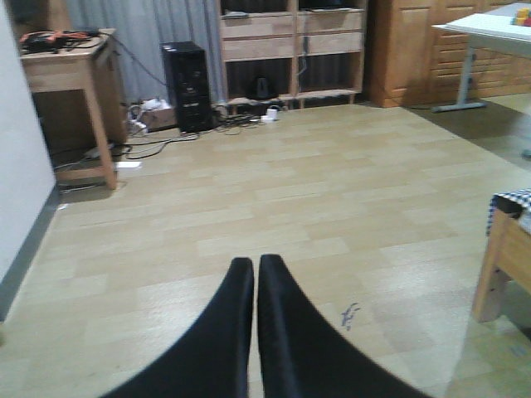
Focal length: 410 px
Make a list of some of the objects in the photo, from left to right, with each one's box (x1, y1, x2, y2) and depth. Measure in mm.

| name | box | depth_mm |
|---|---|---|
| wooden desk | [21, 29, 127, 189] | 2113 |
| black cable | [64, 37, 103, 51] | 2079 |
| gray curtain | [67, 0, 223, 102] | 3365 |
| black cable | [113, 134, 200, 160] | 2762 |
| black computer tower | [161, 41, 213, 133] | 2849 |
| black cable | [216, 113, 262, 135] | 3246 |
| wooden shelf unit | [217, 0, 368, 108] | 3300 |
| black backpack | [246, 76, 278, 100] | 3381 |
| white power adapter | [261, 105, 280, 123] | 3252 |
| wooden cabinet | [367, 0, 531, 107] | 3344 |
| white table | [431, 3, 531, 113] | 2549 |

